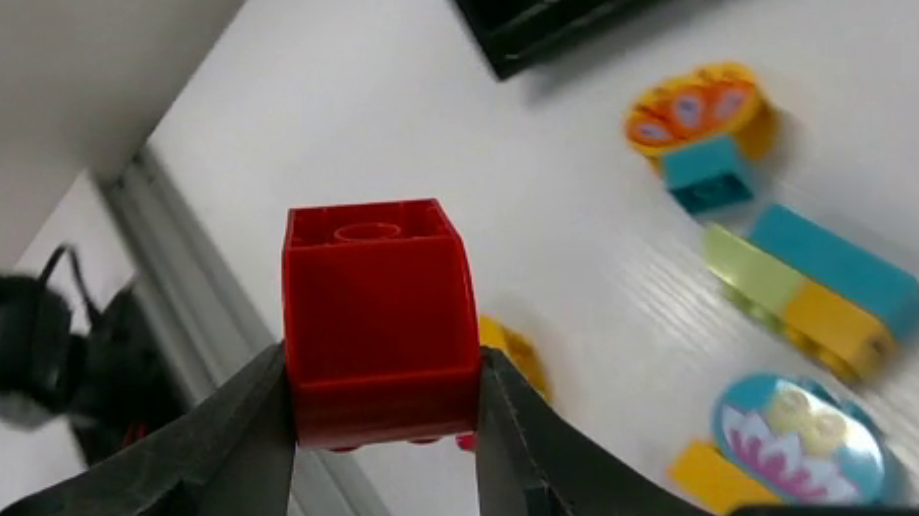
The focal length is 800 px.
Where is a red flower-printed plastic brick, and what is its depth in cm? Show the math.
Position in the image: (379, 300)
Edge pixels: (286, 331), (473, 316)
Size in the image = √((473 − 286)² + (331 − 316)²) = 188 px
True size ≈ 3.1 cm
Depth = focal length × true size / size in the image = 800 × 3.1 / 188 = 13.2 cm
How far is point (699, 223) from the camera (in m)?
0.374
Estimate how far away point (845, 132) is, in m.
0.346
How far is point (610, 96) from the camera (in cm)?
43.3
